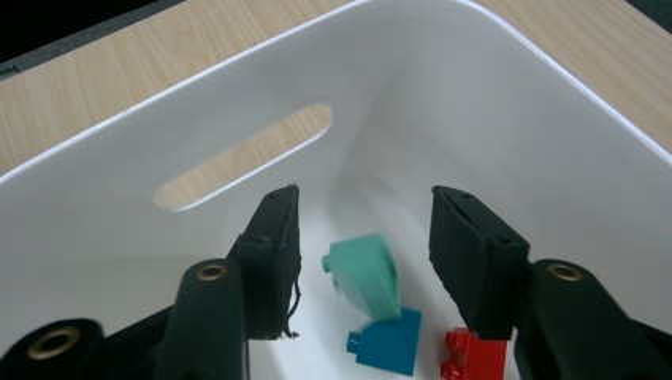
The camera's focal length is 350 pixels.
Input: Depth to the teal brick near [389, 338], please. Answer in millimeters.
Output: 176
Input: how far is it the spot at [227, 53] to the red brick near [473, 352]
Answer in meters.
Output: 0.294
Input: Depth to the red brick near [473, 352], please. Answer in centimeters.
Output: 17.0
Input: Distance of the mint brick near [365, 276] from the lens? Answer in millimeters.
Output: 171
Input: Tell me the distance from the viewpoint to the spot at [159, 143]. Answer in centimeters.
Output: 11.5
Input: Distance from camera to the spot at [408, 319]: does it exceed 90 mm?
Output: Yep.
